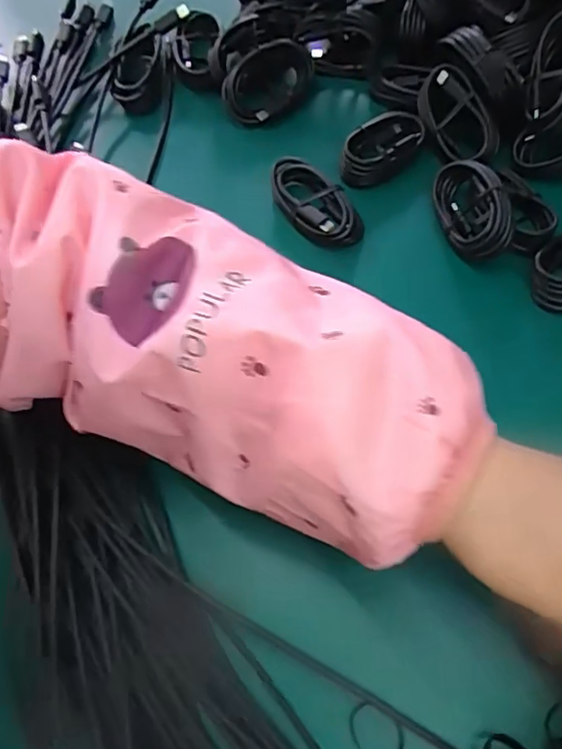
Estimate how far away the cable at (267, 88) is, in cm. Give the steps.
Opposite edges: (222, 82), (312, 82)
Real span ~ 6.8 cm
Apparent span = 312 - 222 = 90 px
Focal length ~ 550 px
Distance = focal length * real span / apparent span = 550 * 6.8 / 90 = 41.6 cm
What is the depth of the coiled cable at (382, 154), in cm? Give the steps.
Opposite edges: (340, 174), (422, 123)
Real span ~ 7.1 cm
Apparent span = sqrt((422 - 340)**2 + (174 - 123)**2) = 97 px
Distance = focal length * real span / apparent span = 550 * 7.1 / 97 = 40.3 cm
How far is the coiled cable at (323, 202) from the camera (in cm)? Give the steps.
Opposite edges: (275, 163), (355, 244)
Real span ~ 7.9 cm
Apparent span = sqrt((355 - 275)**2 + (244 - 163)**2) = 114 px
Distance = focal length * real span / apparent span = 550 * 7.9 / 114 = 38.1 cm
